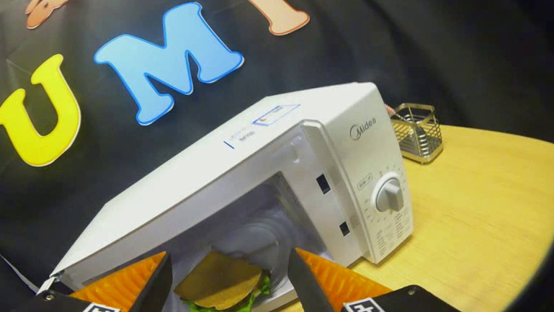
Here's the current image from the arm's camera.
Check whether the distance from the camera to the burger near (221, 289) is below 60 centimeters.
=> yes
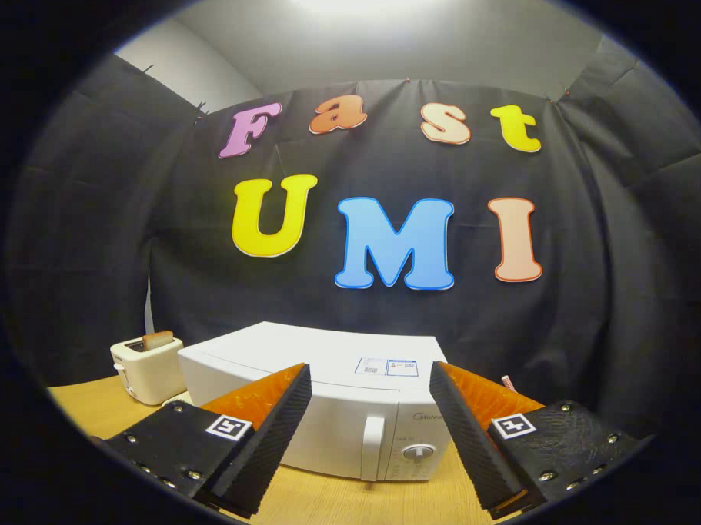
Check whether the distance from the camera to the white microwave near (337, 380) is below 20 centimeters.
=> no
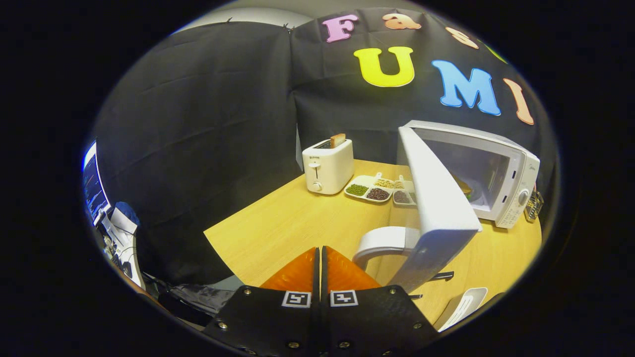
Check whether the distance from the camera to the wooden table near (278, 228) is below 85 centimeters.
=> yes
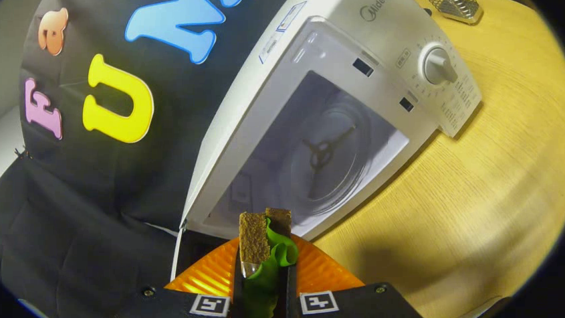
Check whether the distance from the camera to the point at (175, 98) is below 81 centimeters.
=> yes
